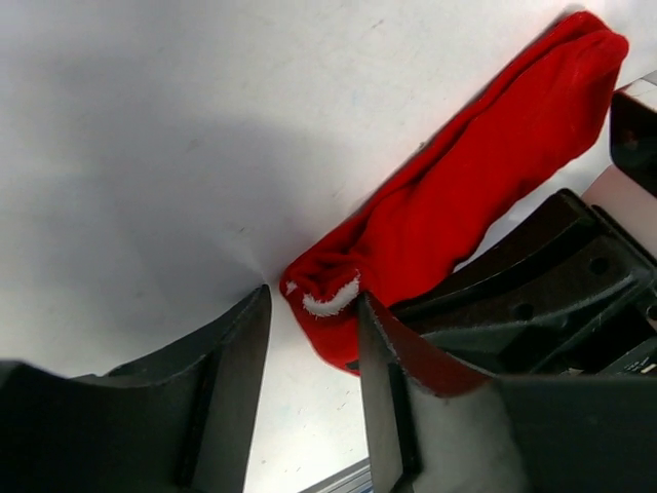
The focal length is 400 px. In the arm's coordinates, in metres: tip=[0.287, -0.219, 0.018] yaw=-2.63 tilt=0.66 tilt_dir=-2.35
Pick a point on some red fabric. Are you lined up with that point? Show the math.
Red fabric: at (537, 117)
Where the gripper would land if lowered vertically: (310, 295)
Gap right in the image ≈ 0.109 m
Gap up in the image ≈ 0.045 m
Image right, in the arm's axes = (cos(yaw), sin(yaw)) = (cos(-2.63), sin(-2.63)) = (-0.872, -0.490)
Image up, in the arm's axes = (-sin(yaw), cos(yaw)) = (0.490, -0.872)
Move = gap right × image right + gap up × image up = 0.109 × (-0.872, -0.490) + 0.045 × (0.490, -0.872) = (-0.073, -0.093) m
Target = tip + move = (0.287, -0.219) + (-0.073, -0.093) = (0.214, -0.312) m
Length of the move = √((-0.073)² + (-0.093)²) = 0.118 m
Lined up (within 0.02 m)? 0.118 ≥ 0.02, so no
